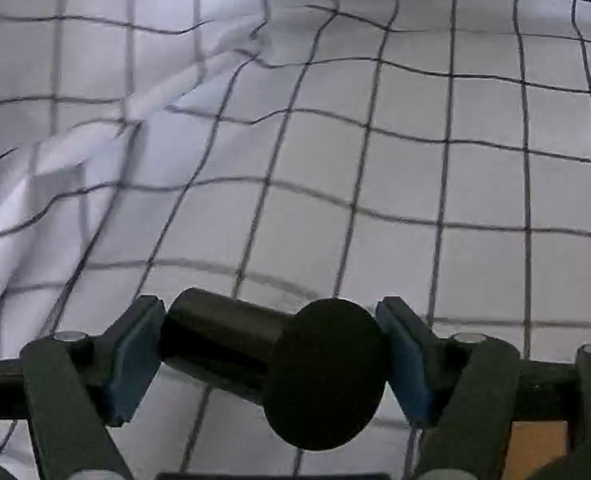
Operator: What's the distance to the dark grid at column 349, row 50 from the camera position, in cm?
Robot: 27.2 centimetres from the camera.
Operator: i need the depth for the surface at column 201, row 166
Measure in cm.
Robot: About 23.9 centimetres from the camera.
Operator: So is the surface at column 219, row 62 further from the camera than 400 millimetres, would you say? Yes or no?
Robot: no
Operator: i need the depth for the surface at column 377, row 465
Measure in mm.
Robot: About 172 millimetres.
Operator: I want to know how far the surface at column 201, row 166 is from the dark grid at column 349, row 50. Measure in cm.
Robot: About 9.4 centimetres.
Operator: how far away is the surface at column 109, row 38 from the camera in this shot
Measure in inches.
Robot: Somewhere near 9.7 inches.
